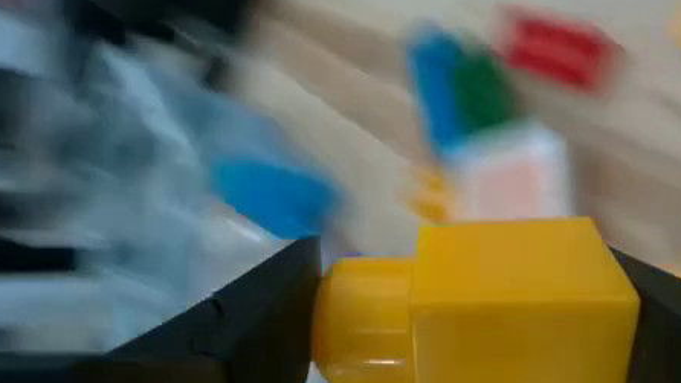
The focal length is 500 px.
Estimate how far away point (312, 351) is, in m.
0.092
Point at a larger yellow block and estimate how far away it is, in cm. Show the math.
Location: (516, 324)
Opposite edges: (316, 332), (632, 332)
Apparent span = 632 - 316 = 316 px
Physical span ~ 5.5 cm
Depth = focal length * physical span / apparent span = 500 * 5.5 / 316 = 8.7 cm
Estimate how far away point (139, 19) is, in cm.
56.0
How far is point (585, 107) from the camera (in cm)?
28.0
